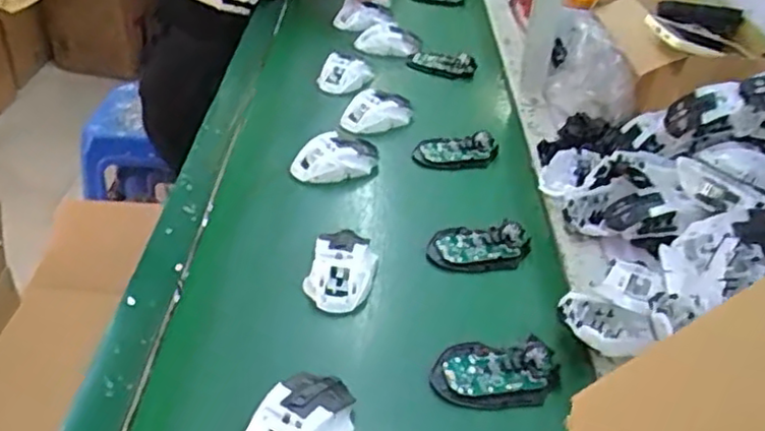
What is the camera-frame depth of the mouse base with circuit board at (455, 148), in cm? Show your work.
Edge pixels: (413, 159), (498, 145)
True size parallel to the image plane ~ 11.7 cm
Size in the image = sqrt((498 - 413)**2 + (159 - 145)**2) = 86 px
Focal length ~ 700 px
Depth = focal length * true size / size in the image = 700 * 11.7 / 86 = 95.2 cm
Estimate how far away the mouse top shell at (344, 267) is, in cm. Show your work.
Edge pixels: (342, 229), (342, 314)
True size parallel to the image plane ~ 8.8 cm
Size in the image = 314 - 229 = 85 px
Depth = focal length * true size / size in the image = 700 * 8.8 / 85 = 72.5 cm
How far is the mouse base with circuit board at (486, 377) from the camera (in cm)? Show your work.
Edge pixels: (429, 383), (559, 367)
True size parallel to the image plane ~ 11.8 cm
Size in the image = sqrt((559 - 429)**2 + (383 - 367)**2) = 131 px
Depth = focal length * true size / size in the image = 700 * 11.8 / 131 = 63.1 cm
